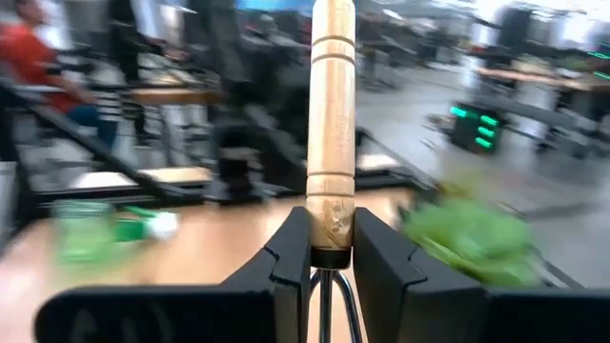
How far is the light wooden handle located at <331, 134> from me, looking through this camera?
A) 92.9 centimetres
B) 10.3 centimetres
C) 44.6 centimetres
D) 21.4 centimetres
B
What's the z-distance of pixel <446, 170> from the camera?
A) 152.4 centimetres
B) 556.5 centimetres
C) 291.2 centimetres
C
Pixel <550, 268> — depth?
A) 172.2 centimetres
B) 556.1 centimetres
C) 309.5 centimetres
A
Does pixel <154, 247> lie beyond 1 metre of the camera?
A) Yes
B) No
B
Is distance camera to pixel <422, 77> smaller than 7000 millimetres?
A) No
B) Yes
B
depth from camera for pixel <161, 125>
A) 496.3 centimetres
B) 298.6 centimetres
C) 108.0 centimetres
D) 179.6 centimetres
D
